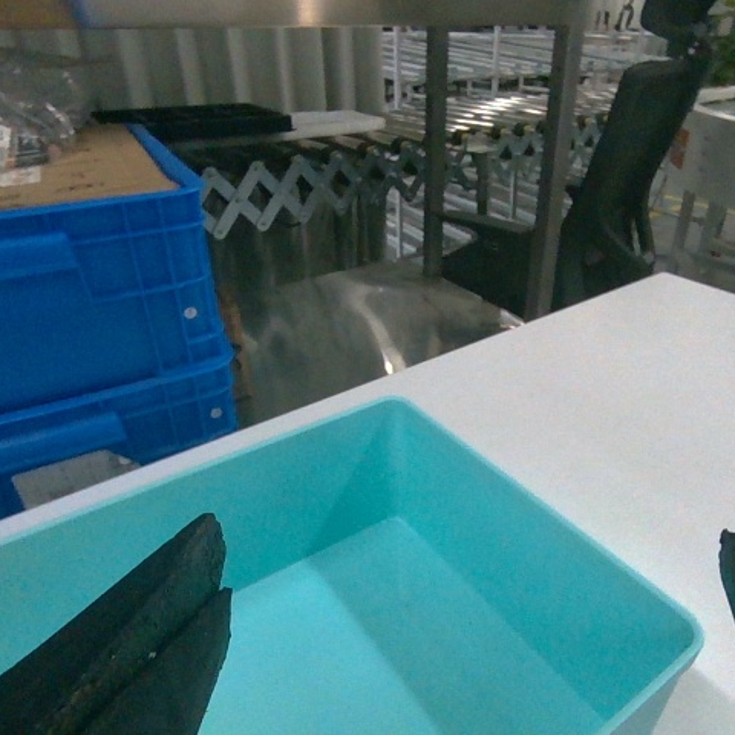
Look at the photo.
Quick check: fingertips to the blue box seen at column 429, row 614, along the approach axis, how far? 18.2 cm in the pointing direction.
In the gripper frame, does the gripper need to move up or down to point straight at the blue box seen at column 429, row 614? Move the gripper down.
